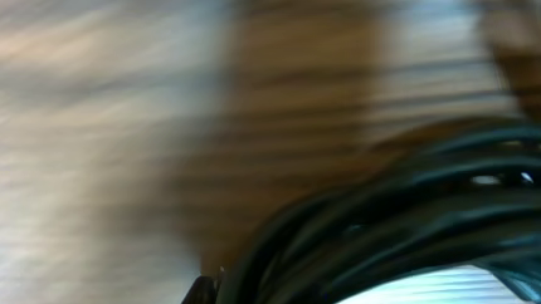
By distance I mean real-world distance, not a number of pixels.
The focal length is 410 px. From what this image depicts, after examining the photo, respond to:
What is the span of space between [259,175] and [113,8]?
0.144 ft

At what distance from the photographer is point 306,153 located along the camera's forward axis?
84 millimetres

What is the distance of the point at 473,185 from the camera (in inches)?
2.99

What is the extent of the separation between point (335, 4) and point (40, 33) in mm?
58

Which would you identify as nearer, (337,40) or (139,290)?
(337,40)

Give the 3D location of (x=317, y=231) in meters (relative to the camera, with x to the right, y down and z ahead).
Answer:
(0.009, 0.016, 0.080)

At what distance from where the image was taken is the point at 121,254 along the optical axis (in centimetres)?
9.6

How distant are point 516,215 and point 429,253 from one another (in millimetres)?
16

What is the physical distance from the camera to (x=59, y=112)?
85 millimetres

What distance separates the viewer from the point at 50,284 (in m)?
0.100

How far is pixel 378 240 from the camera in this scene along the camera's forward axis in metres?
0.075

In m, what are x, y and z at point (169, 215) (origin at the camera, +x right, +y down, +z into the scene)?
(-0.023, 0.014, 0.091)

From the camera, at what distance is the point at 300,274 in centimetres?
7.8

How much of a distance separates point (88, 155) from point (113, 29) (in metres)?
0.028

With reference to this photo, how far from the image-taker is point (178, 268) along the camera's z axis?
0.096 meters

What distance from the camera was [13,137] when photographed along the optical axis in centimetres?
8.7

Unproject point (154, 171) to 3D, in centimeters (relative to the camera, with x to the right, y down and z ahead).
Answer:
(-2.5, 0.4, 8.8)

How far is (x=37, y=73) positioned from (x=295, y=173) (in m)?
0.057
